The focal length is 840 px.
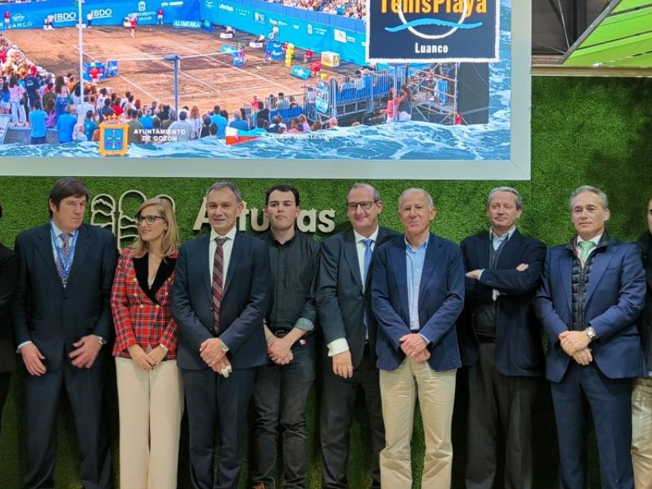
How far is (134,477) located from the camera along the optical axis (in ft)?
14.2

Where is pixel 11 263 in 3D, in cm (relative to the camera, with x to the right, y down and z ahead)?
(-159, 9, 425)

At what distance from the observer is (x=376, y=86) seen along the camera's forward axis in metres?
4.65

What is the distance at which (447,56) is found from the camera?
15.3ft

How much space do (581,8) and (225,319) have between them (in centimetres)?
1415

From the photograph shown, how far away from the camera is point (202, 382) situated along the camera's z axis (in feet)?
13.7

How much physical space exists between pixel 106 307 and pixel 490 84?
2398mm

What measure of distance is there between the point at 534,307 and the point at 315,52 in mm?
1820

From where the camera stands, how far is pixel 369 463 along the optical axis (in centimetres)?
471

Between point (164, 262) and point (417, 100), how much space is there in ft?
5.35

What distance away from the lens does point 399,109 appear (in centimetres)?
464

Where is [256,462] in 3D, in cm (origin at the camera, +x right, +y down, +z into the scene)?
(-36, 112, 438)

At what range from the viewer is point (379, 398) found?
14.2 feet

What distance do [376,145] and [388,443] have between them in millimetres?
1591

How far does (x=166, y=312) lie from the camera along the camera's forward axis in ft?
14.0

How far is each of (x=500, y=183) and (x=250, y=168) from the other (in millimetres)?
1416

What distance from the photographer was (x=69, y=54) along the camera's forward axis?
15.4ft

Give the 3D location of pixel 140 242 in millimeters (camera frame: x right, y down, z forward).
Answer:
(-961, -8, 4352)
